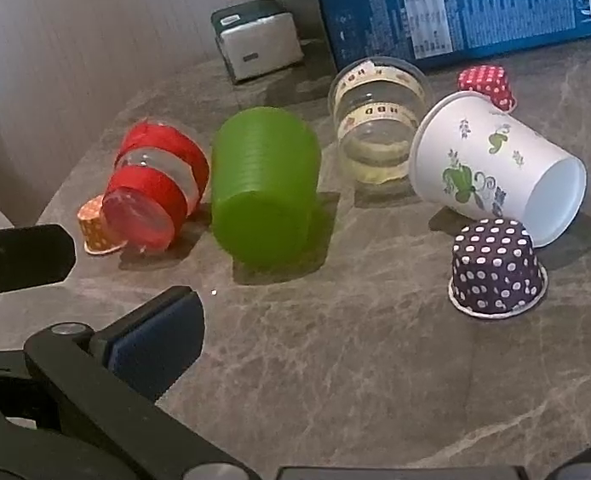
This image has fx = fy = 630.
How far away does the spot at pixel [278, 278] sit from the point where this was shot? Approx. 14.6 inches
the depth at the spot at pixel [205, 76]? Approx. 30.3 inches
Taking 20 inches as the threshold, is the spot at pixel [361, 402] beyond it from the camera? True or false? False
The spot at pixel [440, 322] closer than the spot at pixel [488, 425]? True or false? False
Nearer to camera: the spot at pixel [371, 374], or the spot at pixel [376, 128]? The spot at pixel [371, 374]
